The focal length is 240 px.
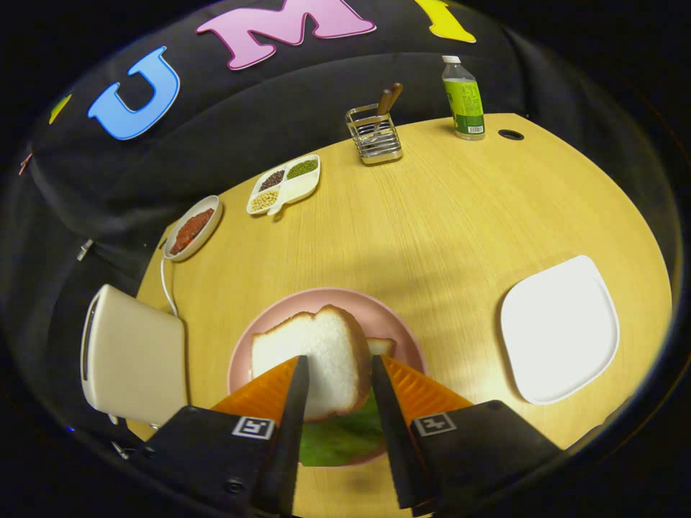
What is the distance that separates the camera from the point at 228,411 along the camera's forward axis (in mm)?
70

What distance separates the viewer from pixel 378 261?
0.26m

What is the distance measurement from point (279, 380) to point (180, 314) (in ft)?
1.20

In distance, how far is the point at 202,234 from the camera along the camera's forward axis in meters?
0.44

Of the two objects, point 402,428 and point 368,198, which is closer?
point 402,428

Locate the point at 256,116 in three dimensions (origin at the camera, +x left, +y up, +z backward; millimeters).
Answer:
(217, 412, -454)

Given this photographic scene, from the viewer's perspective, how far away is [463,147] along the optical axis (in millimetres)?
344

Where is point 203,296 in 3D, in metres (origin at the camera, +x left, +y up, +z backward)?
(0.244, -0.072, -0.348)

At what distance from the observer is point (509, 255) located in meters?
0.20

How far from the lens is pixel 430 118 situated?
0.51m

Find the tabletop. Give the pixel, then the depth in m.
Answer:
(448,230), 0.252 m

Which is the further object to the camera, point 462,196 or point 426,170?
point 426,170

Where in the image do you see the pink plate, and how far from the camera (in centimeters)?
(276, 309), 23.7 centimeters

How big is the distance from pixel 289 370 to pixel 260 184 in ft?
1.60

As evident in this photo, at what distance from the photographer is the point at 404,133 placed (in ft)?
1.47

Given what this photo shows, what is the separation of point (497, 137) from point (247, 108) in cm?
56.4

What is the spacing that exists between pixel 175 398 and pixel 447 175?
1.780 ft

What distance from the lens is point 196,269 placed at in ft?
1.35

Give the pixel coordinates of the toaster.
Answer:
[132,360]

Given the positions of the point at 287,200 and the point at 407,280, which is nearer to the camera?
the point at 407,280
